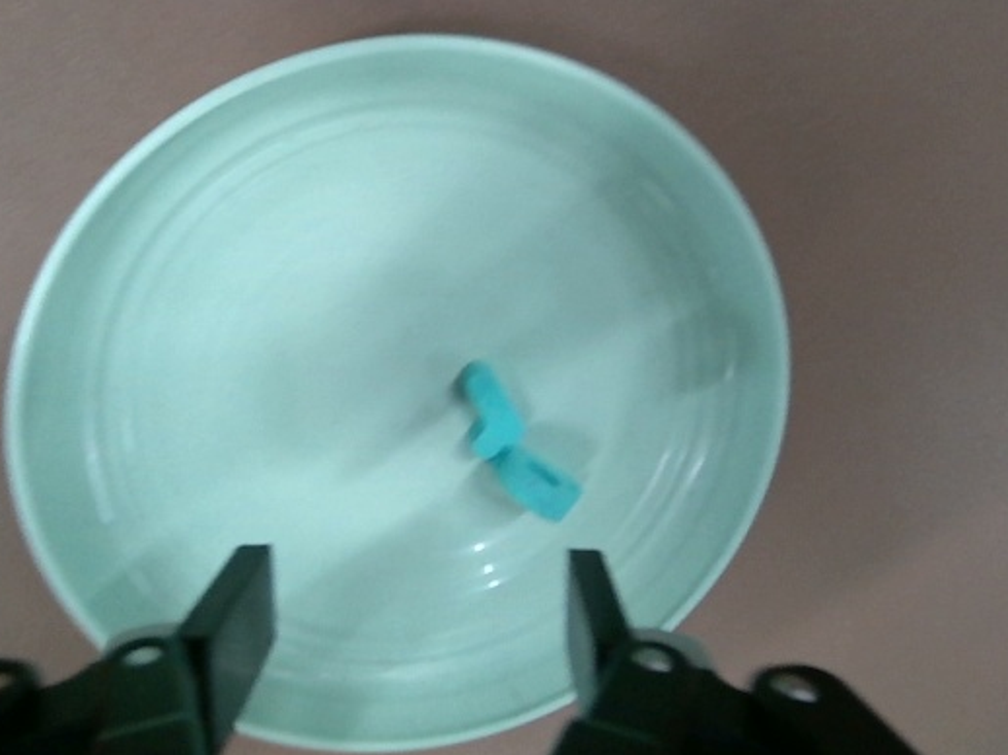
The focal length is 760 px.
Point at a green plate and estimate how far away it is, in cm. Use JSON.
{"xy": [199, 250], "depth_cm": 18.6}
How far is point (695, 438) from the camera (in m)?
0.223
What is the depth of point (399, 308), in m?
0.202
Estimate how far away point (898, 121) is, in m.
0.218
